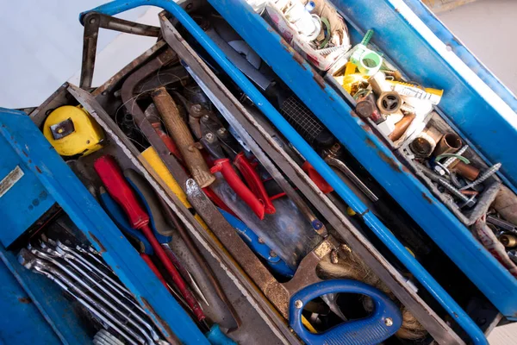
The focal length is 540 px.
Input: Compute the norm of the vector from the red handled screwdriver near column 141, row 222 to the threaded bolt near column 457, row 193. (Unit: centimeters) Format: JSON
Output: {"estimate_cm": 37.3}
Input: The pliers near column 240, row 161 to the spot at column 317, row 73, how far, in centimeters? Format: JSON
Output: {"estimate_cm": 13.8}
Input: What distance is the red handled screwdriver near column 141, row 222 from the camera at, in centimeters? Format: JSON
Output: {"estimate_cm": 63.2}
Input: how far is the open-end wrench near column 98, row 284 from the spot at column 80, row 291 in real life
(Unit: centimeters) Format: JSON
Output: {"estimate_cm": 2.2}
